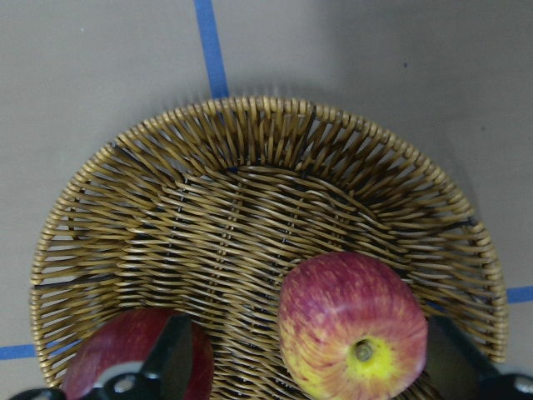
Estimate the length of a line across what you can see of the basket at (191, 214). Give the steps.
Real span ≈ 25.4 cm
Opposite edges: (37, 247), (494, 247)
Span in the image = 494 − 37 = 457 px
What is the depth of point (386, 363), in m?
0.190
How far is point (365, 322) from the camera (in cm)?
18.6
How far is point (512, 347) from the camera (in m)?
0.263
